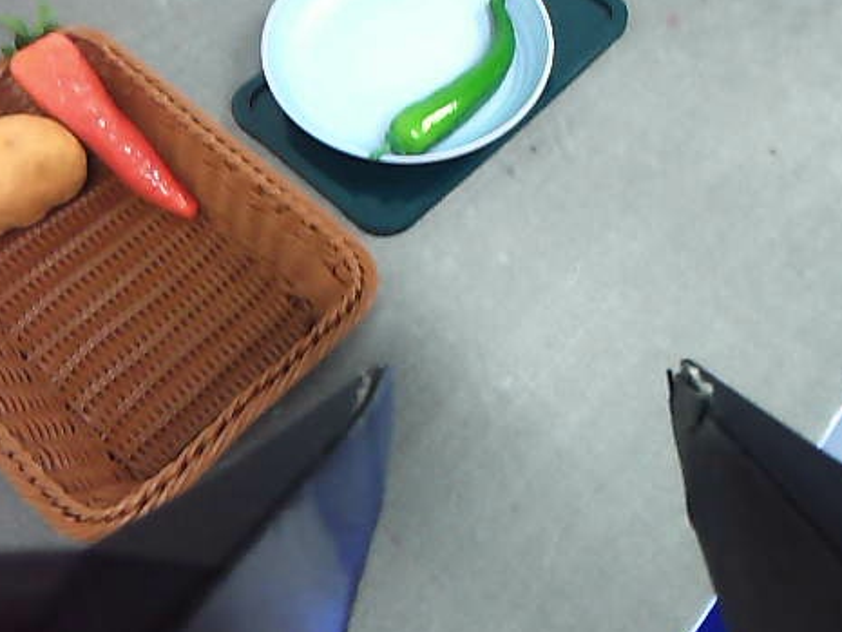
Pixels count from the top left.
Q: is it lined up with the glossy green pepper within 5 cm or not
Reply YES or NO.
A: NO
Q: Quick one: lateral offset from the jaws to the brown woven wicker basket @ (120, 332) (cm)?
A: Left by 23.8 cm
Q: How far does the hand have to reach forward to get level with the brown woven wicker basket (cm)?
A: 30.9 cm
Q: Along the approach axis only, how far from the fingertips to the glossy green pepper (cm)?
A: 41.7 cm
